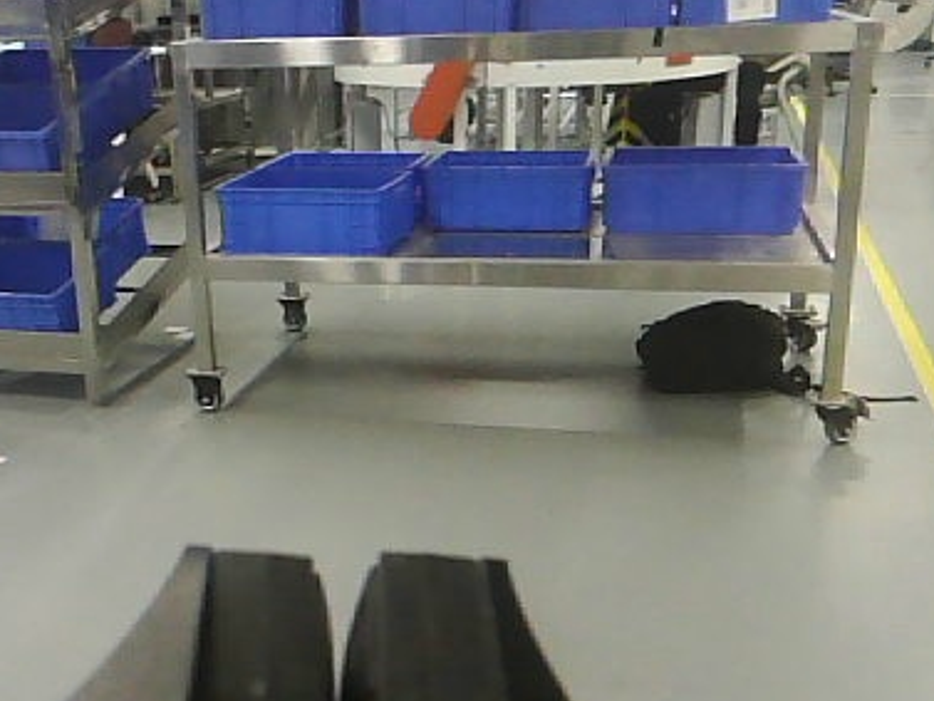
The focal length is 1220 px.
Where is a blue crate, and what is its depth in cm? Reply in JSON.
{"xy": [662, 189], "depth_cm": 287.2}
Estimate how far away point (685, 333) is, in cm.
288.5
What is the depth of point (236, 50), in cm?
267.2
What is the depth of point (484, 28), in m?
2.562
